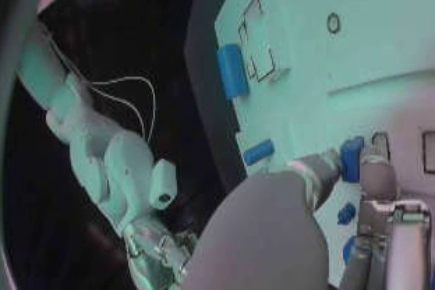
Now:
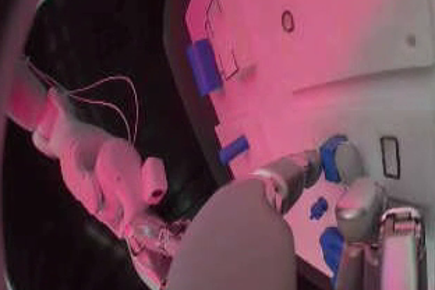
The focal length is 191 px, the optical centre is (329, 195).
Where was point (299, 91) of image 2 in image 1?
[337, 91]
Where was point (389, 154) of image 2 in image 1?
[430, 149]
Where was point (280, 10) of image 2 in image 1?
[327, 13]
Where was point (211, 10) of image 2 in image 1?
[249, 12]
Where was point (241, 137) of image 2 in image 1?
[266, 141]
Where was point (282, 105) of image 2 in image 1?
[317, 106]
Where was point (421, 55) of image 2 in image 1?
out of view
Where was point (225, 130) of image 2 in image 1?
[246, 136]
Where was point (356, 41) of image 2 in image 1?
[402, 42]
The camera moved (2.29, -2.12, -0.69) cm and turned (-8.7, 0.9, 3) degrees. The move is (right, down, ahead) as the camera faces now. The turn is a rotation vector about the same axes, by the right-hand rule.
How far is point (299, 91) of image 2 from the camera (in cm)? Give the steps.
Same point in image 1: (337, 91)
Lens distortion: too large to triangulate
Estimated depth ≈ 13.1 cm
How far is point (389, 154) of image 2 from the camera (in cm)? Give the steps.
Same point in image 1: (430, 149)
Lens distortion: too large to triangulate
Estimated depth ≈ 11.0 cm
